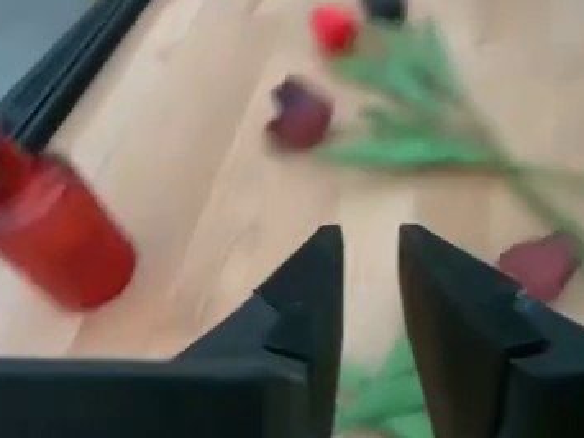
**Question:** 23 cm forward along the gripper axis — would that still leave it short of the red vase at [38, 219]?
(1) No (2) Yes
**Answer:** (1) No

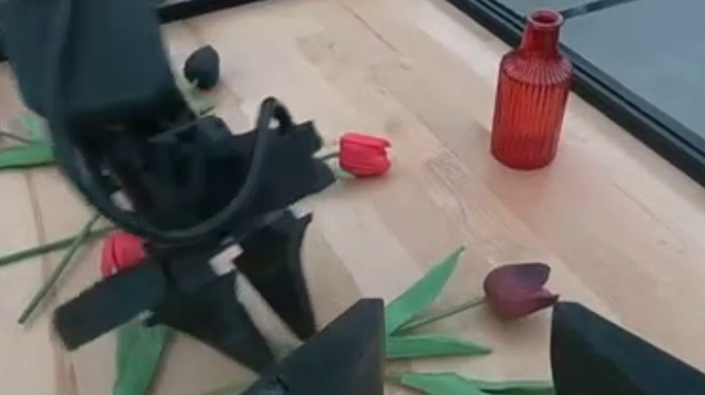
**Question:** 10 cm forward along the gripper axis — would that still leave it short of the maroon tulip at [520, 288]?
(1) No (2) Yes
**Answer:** (2) Yes

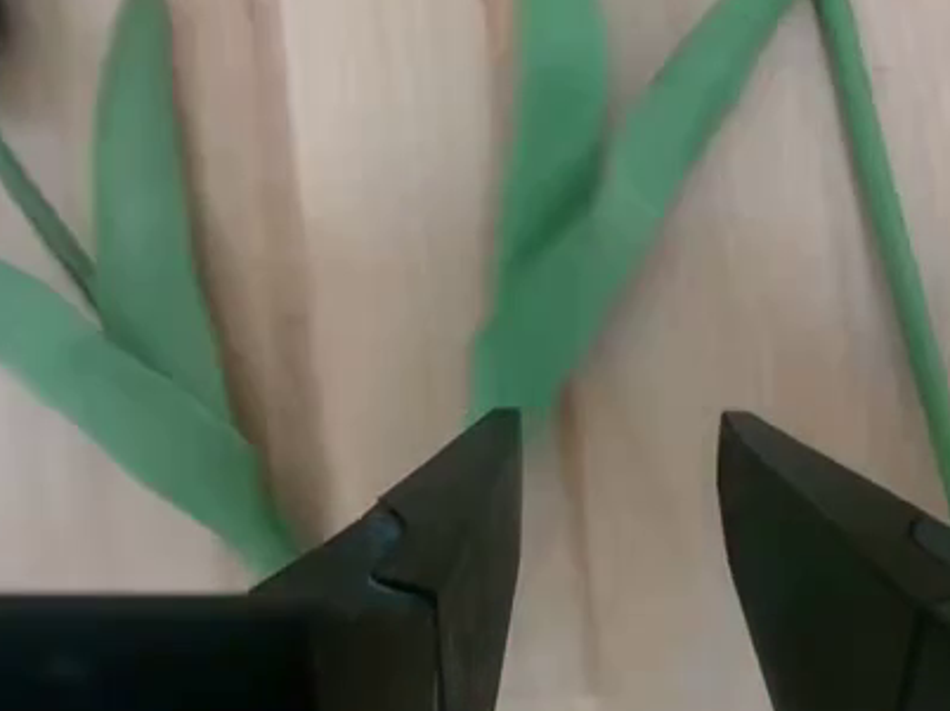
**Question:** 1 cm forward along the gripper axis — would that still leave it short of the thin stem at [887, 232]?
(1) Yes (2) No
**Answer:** (1) Yes

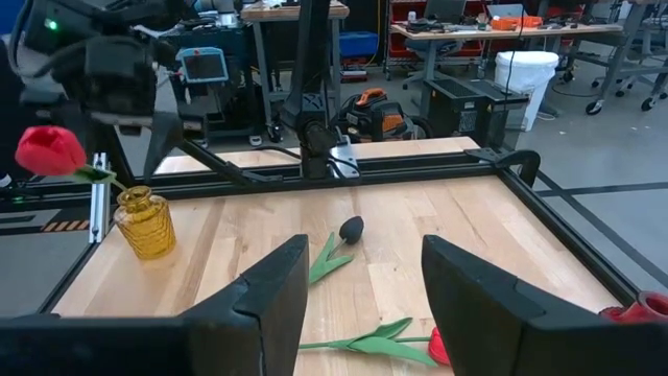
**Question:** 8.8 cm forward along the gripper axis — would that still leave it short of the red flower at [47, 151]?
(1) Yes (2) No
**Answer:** (1) Yes

